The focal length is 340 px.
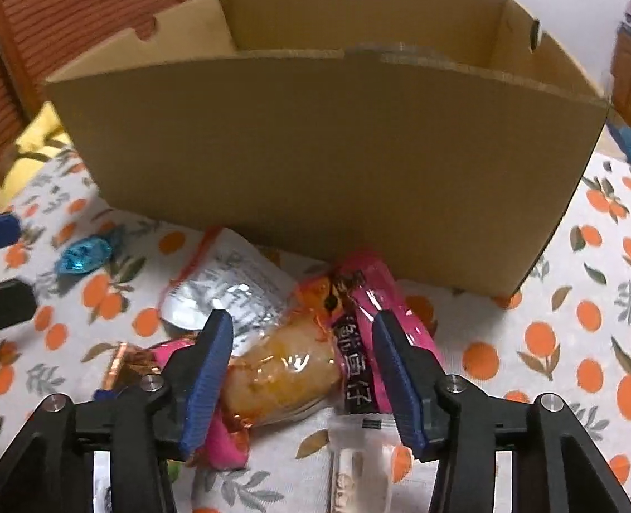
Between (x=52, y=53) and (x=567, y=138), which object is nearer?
(x=567, y=138)

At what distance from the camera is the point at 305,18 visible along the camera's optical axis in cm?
28.3

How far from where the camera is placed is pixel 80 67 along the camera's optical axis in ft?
0.577

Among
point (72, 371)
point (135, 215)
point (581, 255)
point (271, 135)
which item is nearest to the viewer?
point (271, 135)

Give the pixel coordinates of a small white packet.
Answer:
(361, 484)

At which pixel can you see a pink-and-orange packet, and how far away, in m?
(311, 350), 0.133 m

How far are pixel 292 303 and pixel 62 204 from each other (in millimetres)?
261

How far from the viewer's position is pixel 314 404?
136 millimetres

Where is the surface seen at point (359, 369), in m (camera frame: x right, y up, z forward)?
(0.019, -0.048, 0.138)

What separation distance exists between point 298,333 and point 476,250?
0.290 feet

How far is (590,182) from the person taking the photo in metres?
0.220

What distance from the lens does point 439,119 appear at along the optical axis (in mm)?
103

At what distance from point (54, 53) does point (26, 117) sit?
0.571 ft

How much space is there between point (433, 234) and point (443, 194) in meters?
0.025

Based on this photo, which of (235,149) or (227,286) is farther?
(227,286)

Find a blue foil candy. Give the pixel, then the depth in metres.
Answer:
[85, 256], 0.198 metres

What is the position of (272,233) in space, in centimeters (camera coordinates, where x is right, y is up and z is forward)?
(-2.4, 1.3, 19.3)

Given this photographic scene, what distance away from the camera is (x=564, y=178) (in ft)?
0.328

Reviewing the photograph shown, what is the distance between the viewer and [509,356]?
0.150 metres

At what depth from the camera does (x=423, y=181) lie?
12.7 cm
